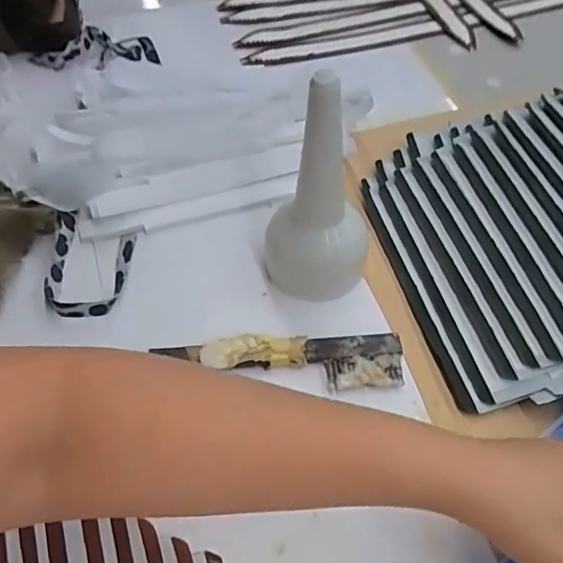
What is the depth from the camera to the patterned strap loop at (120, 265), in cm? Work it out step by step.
Opposite edges: (78, 212), (58, 315)
Physical span across the line of sight ≈ 9.3 cm
Span in pixels = √((78 - 58)² + (315 - 212)²) = 105 px
Focal length ≈ 540 px
Distance from the camera = focal length · physical span / span in pixels = 540 · 9.3 / 105 = 47.8 cm
